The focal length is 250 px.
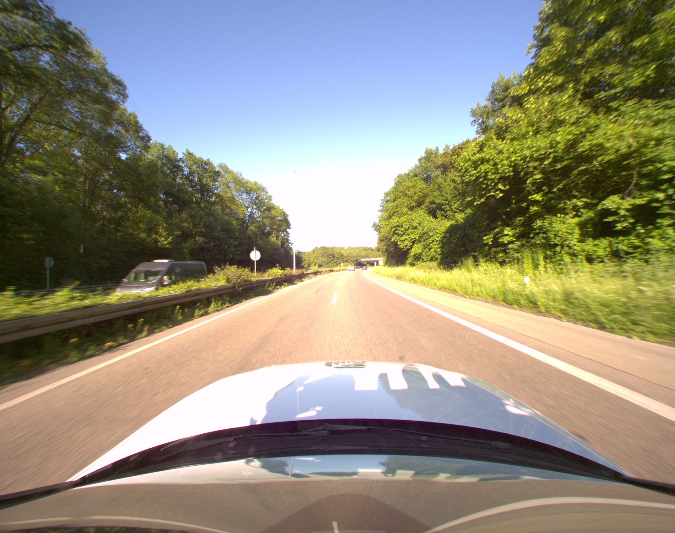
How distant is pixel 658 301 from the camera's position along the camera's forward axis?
5.64m

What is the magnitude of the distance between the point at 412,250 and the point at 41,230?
36.3 metres

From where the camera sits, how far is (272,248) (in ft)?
223

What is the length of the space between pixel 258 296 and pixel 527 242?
1556 cm

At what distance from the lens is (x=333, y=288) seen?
18276 millimetres

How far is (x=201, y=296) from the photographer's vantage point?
29.4 feet

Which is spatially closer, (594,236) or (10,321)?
(10,321)

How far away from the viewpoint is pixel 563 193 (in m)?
12.0

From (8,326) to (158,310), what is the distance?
3379 millimetres

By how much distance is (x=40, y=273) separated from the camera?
1903cm

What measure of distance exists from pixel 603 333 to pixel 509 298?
412 centimetres

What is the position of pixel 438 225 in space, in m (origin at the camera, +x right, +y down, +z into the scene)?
(10.55, -4.27, 27.58)

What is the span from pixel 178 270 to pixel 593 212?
21.6m

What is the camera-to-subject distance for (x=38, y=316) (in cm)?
410

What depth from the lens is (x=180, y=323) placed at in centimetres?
698

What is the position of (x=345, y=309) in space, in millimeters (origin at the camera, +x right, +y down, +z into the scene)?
(135, 1583, 9221)

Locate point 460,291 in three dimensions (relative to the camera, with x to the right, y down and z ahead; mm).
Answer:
(6393, 1424, 13659)

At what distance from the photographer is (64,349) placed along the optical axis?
4396 millimetres

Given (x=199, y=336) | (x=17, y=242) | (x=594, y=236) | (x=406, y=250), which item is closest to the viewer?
(x=199, y=336)

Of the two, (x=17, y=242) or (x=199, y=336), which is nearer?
(x=199, y=336)

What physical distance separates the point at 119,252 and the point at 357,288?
25255 mm

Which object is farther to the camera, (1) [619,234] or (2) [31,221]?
(2) [31,221]

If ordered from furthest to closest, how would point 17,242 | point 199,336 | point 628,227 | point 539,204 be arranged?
point 17,242
point 539,204
point 628,227
point 199,336
